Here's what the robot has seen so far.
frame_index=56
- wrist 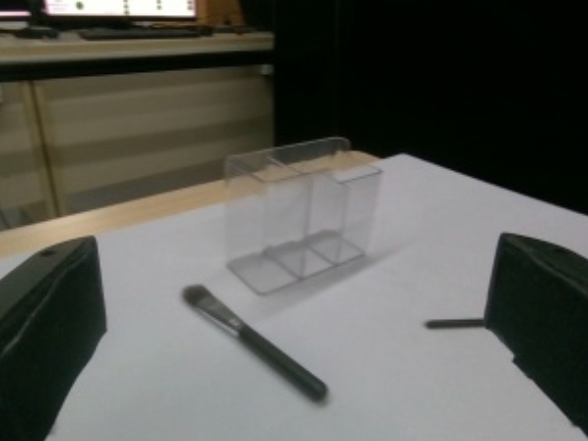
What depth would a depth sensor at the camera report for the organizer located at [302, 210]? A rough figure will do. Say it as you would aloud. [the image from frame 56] Thirty-three centimetres.
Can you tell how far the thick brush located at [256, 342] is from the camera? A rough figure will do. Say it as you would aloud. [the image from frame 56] Twenty-eight centimetres.
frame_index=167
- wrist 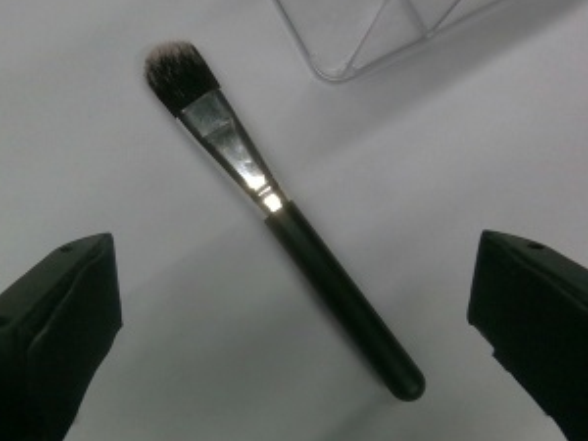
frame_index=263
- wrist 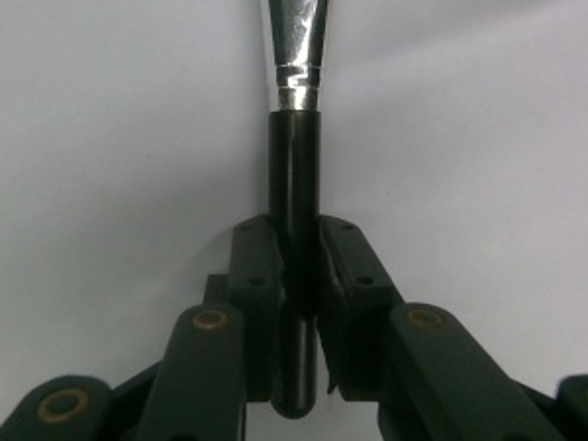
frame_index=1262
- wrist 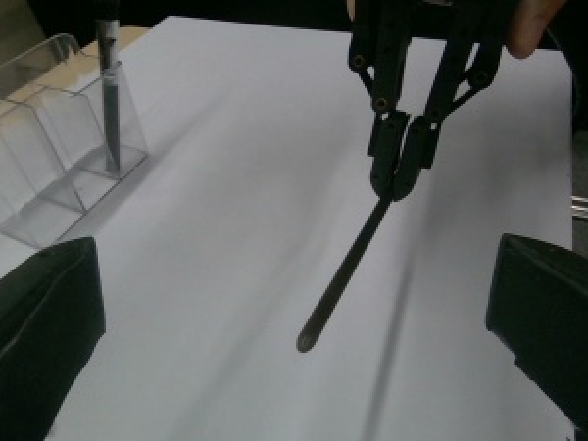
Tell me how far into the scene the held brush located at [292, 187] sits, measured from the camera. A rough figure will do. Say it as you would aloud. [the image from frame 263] Eight centimetres.
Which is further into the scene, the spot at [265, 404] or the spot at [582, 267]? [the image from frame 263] The spot at [582, 267].
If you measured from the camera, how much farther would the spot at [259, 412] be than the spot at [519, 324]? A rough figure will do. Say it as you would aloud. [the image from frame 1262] Twelve centimetres.
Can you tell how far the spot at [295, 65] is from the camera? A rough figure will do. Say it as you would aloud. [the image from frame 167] Fifteen centimetres.
